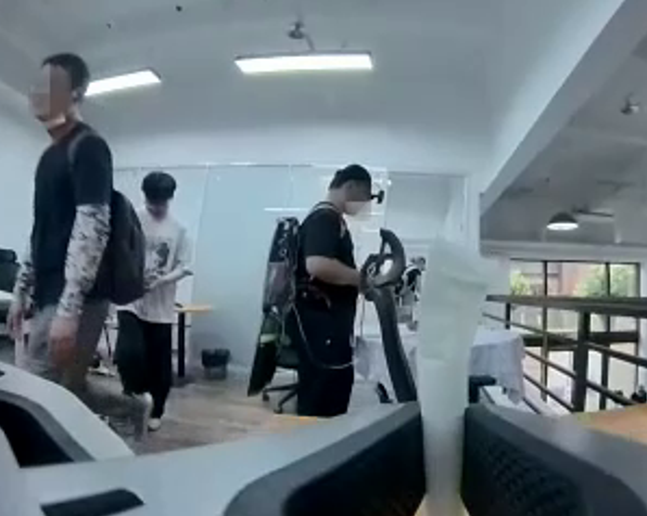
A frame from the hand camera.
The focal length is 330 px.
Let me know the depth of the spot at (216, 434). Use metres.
The spot at (216, 434) sits about 2.4m away.
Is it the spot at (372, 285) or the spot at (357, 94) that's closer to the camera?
Should be the spot at (372, 285).
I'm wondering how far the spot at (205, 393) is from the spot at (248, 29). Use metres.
My estimate is 3.7m.
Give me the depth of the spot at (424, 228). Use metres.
Around 3.8m.
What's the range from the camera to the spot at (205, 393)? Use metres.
Depth: 3.3m.
